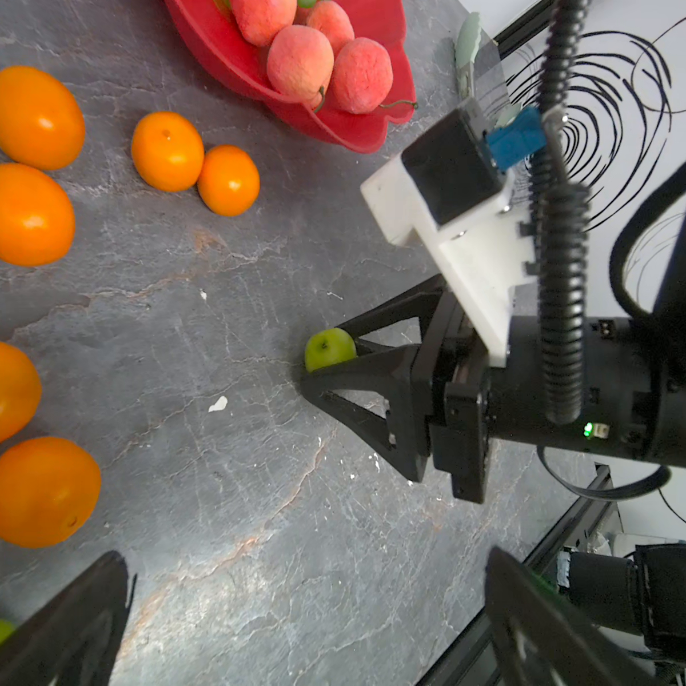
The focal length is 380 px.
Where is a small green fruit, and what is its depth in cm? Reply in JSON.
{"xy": [332, 349], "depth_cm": 22.2}
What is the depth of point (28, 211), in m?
0.130
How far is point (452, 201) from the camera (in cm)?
14.3
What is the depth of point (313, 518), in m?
0.220
